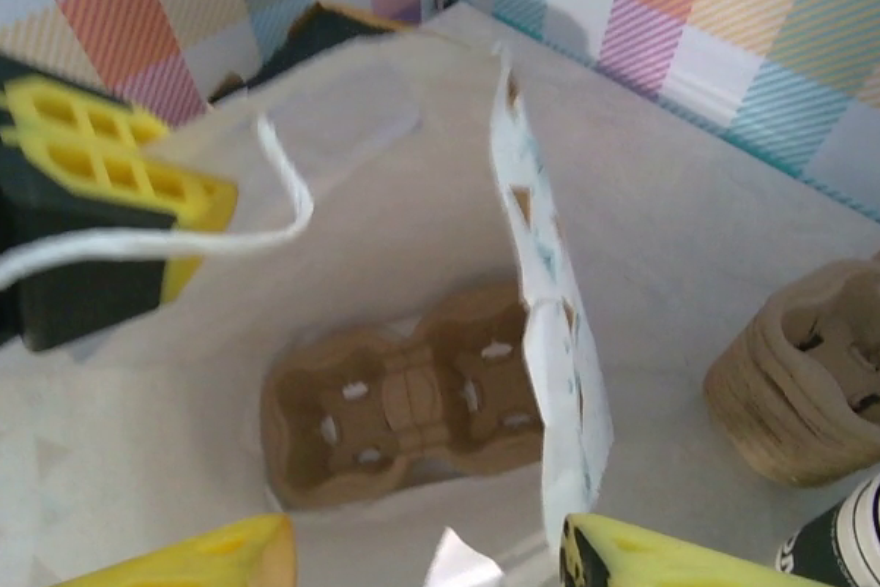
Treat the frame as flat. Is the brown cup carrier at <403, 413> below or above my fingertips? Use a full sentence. In the frame, the brown cup carrier at <403, 413> is above the fingertips.
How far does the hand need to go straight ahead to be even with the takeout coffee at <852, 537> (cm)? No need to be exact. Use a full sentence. Depth-wise, along the approach, the takeout coffee at <852, 537> lies in front of the fingers by 15 centimeters.
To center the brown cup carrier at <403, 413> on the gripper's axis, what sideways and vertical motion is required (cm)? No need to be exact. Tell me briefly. Shift 1 centimeter left and 16 centimeters down.
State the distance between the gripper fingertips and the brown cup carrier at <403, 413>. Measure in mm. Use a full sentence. The brown cup carrier at <403, 413> lies roughly 321 millimeters from the fingertips.
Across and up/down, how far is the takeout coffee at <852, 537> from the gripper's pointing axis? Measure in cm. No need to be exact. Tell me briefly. It's 23 centimeters right and 16 centimeters down.
